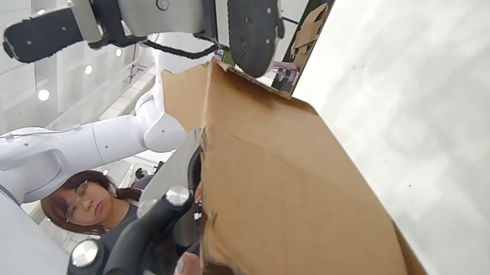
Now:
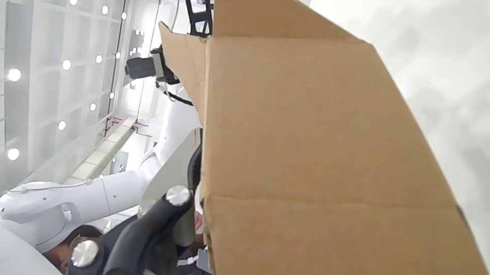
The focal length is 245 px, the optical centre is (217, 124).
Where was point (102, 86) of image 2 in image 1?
hidden
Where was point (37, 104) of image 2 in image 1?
hidden
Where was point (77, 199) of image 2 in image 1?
[64, 146]
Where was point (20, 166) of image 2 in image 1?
[51, 107]
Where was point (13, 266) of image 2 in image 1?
out of view
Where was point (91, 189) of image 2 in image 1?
[80, 137]
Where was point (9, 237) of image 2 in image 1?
out of view
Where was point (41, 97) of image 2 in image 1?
hidden
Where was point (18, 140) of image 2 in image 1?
[48, 82]
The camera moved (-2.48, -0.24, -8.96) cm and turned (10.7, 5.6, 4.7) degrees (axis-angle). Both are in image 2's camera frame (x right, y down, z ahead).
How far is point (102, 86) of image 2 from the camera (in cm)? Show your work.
Same point in image 1: hidden, so can't triangulate
Estimated depth ≈ 701.4 cm
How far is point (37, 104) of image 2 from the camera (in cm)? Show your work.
Same point in image 1: hidden, so can't triangulate
Estimated depth ≈ 506.4 cm
